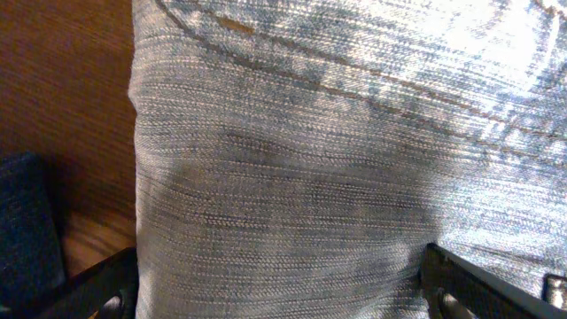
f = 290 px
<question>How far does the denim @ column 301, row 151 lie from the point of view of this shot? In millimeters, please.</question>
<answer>67</answer>
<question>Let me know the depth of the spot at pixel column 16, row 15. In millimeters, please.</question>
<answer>116</answer>
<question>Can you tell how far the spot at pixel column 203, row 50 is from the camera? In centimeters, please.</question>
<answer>6.2</answer>
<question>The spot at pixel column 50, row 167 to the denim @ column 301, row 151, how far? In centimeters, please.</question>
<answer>10.9</answer>
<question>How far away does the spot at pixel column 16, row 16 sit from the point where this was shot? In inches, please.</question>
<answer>4.6</answer>
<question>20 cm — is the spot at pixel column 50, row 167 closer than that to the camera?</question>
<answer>yes</answer>
